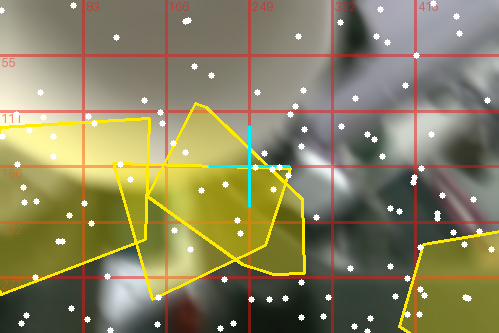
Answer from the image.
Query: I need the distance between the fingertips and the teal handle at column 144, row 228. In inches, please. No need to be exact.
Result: 1 in.
